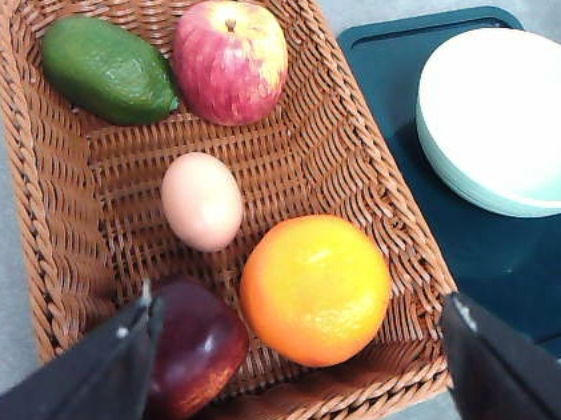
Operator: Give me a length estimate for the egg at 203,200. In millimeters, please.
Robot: 60 mm.
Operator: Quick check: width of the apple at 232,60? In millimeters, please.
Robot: 68 mm.
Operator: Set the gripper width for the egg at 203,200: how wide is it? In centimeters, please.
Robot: 4.2 cm.
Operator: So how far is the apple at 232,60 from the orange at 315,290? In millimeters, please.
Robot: 140 mm.
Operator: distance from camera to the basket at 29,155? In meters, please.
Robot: 0.311 m.
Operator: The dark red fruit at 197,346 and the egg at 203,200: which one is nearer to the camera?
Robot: The dark red fruit.
